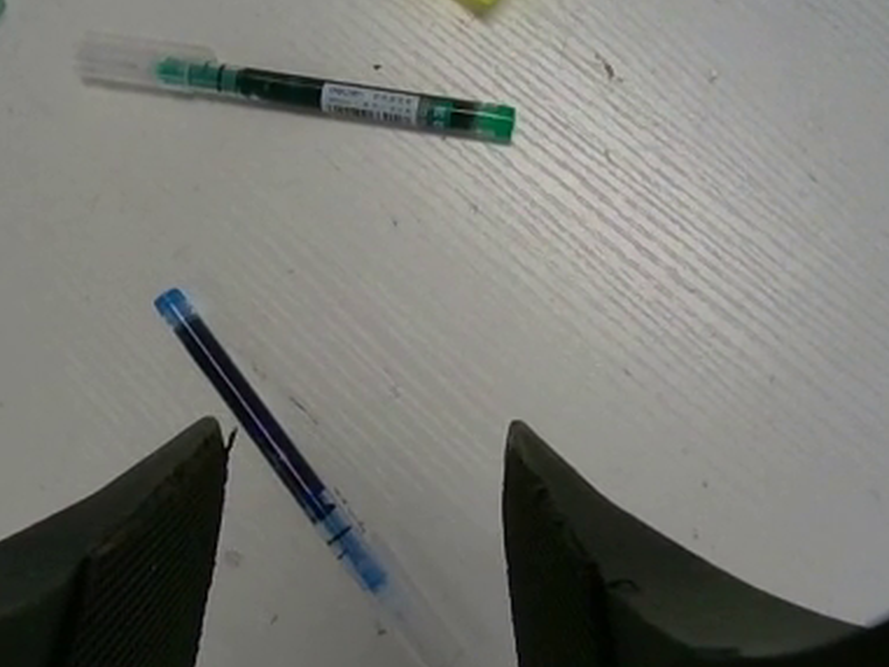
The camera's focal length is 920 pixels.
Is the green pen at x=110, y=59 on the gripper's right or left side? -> Left
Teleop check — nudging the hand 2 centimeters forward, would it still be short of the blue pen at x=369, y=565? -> Yes
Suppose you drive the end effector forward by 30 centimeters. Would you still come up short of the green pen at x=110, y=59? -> No
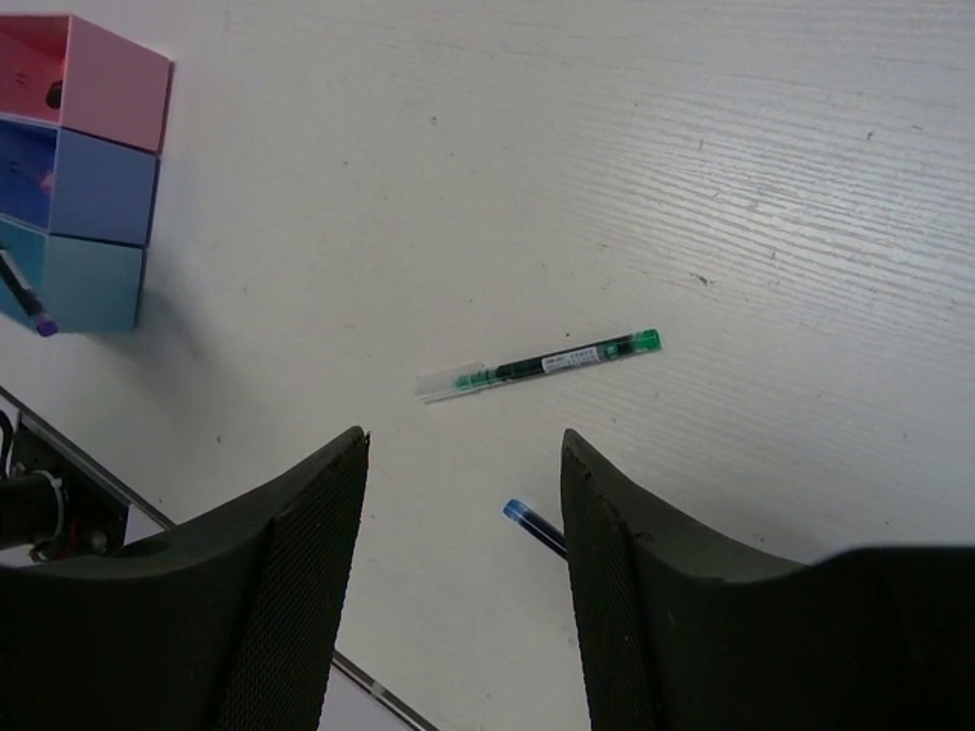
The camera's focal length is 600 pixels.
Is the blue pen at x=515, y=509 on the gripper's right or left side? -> Right
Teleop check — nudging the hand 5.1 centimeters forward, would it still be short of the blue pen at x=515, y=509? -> Yes
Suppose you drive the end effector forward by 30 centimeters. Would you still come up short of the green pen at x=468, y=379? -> No
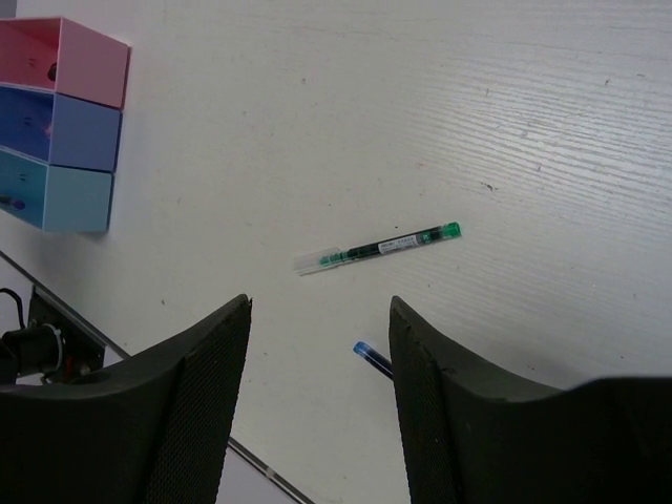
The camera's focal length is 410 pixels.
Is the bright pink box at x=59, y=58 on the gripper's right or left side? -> Left
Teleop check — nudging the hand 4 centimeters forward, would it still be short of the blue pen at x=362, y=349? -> Yes
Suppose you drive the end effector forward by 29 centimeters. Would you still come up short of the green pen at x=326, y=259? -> No
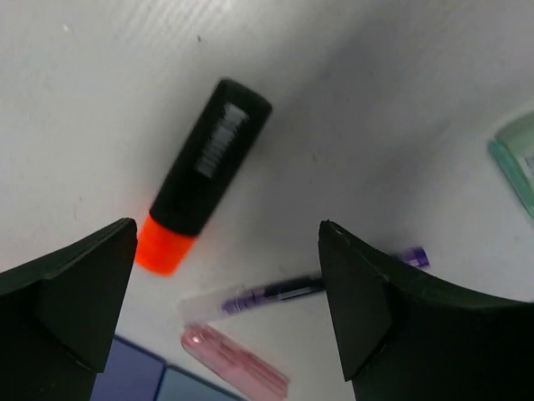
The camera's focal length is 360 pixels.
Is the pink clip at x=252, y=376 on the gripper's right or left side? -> Right
